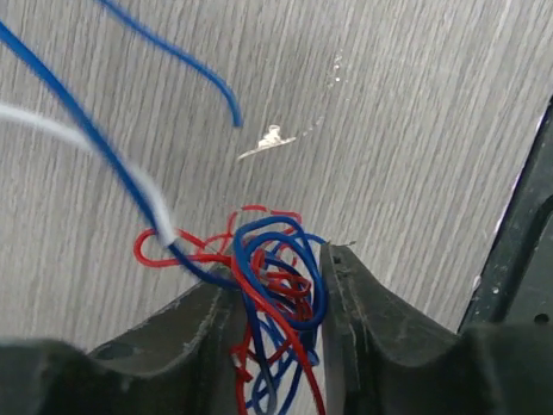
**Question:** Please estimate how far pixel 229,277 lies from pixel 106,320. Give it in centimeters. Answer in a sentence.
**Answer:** I get 13.2 centimetres.

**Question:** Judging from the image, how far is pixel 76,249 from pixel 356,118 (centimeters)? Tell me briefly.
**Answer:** 12.7 centimetres

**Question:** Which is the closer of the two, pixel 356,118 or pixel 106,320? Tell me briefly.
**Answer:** Looks like pixel 356,118.

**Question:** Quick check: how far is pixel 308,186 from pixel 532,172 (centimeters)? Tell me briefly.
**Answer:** approx 8.9 centimetres

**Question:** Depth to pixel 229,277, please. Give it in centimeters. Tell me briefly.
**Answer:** Depth: 11.5 centimetres.

